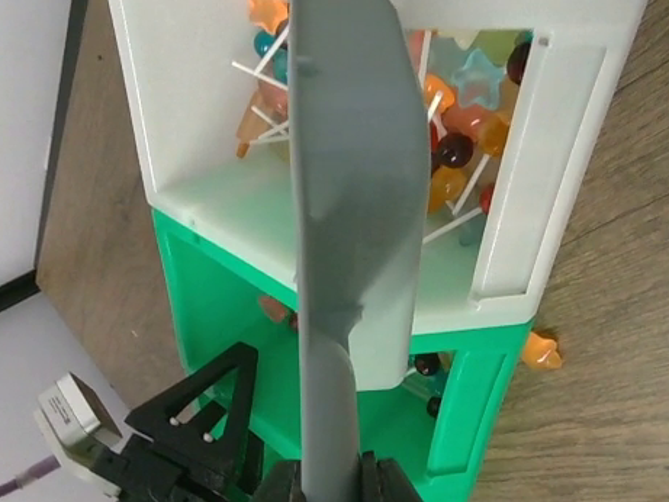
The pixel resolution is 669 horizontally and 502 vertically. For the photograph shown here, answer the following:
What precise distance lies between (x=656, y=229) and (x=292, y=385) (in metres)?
0.207

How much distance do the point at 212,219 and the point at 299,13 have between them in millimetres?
154

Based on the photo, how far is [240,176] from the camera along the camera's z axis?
0.929 ft

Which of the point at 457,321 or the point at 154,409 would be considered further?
the point at 154,409

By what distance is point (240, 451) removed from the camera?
29.4 centimetres

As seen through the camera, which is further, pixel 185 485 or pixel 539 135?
pixel 185 485

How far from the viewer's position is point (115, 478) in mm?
275

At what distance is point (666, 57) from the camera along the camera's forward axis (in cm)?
18.2

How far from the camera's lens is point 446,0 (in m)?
0.147

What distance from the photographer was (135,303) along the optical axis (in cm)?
58.1

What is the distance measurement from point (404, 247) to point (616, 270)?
0.149 m

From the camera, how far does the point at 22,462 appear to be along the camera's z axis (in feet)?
2.455

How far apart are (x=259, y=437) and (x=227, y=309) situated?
0.082 metres

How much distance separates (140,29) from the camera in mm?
237

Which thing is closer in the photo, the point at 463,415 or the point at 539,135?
the point at 539,135

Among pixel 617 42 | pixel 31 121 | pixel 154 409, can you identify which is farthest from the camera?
pixel 31 121

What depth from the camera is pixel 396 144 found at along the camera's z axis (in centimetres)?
10.4

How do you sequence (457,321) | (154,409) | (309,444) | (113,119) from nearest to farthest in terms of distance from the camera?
(309,444) → (457,321) → (154,409) → (113,119)

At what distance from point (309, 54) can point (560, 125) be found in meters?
0.098

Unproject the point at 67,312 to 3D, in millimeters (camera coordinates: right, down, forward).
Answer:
(-367, 85, 766)

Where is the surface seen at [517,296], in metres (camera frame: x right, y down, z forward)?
(0.068, 0.017, 0.211)

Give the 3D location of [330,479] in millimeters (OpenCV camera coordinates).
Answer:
(-1, 34, 81)

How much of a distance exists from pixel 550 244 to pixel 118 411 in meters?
0.794
